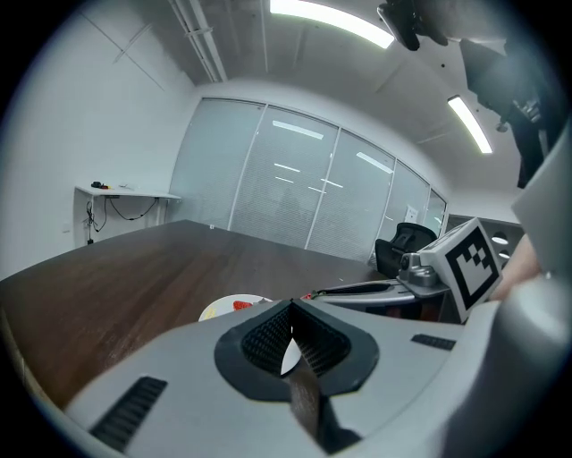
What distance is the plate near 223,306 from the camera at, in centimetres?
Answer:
~19.5 cm.
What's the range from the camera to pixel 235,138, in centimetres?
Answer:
~151.2 cm.
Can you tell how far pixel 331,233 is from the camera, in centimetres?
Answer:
~179.8 cm.
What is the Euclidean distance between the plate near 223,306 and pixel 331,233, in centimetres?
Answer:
~175.2 cm.
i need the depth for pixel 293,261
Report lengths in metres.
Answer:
~0.541 m.
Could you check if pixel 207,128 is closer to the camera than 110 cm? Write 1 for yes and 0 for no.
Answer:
0
